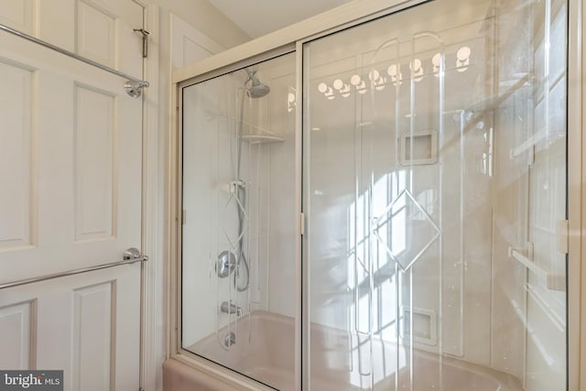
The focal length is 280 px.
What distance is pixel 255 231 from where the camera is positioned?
1.75m

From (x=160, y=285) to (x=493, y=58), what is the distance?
1935 mm

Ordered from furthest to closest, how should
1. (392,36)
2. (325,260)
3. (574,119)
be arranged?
(325,260) > (392,36) > (574,119)

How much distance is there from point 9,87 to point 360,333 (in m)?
1.83

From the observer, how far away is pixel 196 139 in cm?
163

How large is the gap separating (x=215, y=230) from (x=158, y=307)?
49 centimetres

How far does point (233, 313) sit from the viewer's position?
1.73 m

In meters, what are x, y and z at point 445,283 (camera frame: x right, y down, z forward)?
(0.76, 0.44, 1.41)

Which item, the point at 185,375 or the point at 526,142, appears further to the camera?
the point at 185,375

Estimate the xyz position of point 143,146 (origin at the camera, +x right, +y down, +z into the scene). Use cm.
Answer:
(-74, -24, 139)

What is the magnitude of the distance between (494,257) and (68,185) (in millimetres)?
1840

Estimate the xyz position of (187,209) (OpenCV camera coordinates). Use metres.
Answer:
(-0.60, 0.08, 1.60)

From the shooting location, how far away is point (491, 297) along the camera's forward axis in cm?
131

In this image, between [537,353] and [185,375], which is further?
[185,375]

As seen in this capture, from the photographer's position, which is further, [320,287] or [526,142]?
[320,287]

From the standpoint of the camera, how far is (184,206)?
1596 millimetres

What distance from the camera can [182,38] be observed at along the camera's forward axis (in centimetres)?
158

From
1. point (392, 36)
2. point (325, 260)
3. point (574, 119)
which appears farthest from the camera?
point (325, 260)

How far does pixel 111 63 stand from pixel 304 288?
1320 mm

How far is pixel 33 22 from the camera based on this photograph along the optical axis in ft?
3.41

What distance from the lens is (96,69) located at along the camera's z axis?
3.96 feet

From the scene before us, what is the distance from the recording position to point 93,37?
1.21 meters

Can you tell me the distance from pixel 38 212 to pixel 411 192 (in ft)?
5.08
